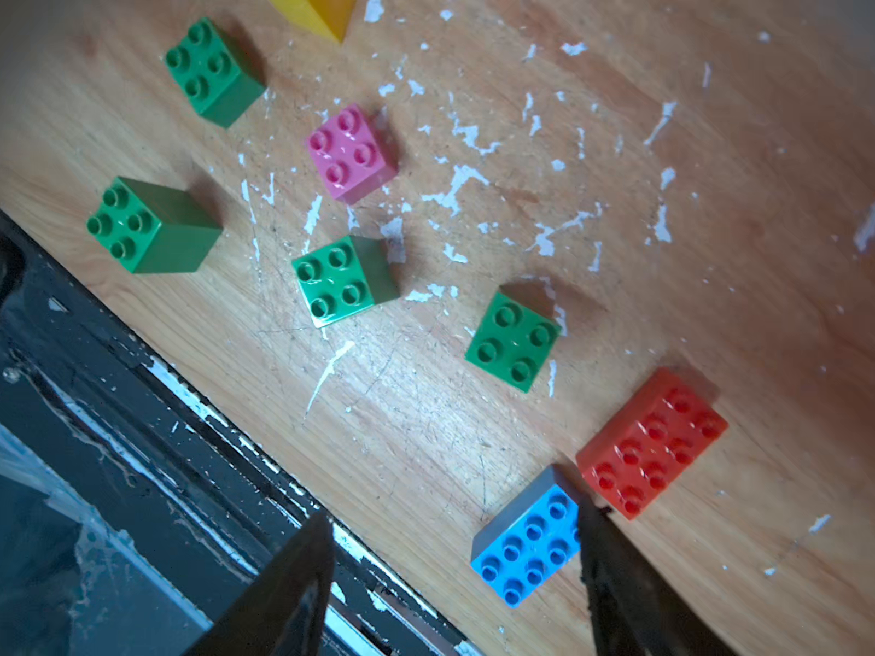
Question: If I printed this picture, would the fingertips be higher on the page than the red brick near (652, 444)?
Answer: no

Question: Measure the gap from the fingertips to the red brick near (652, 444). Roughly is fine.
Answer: 5 inches

